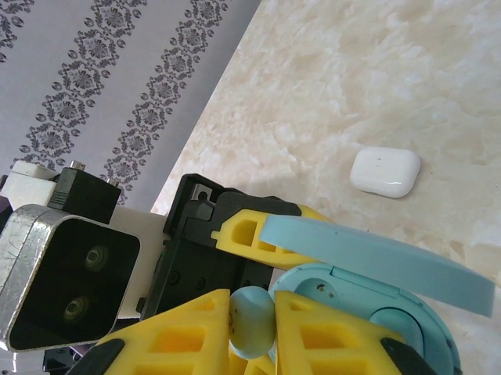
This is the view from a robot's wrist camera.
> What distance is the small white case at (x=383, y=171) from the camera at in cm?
27.4 centimeters
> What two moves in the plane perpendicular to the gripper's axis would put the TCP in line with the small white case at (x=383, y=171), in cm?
right: 11.9 centimeters, then down: 3.1 centimeters
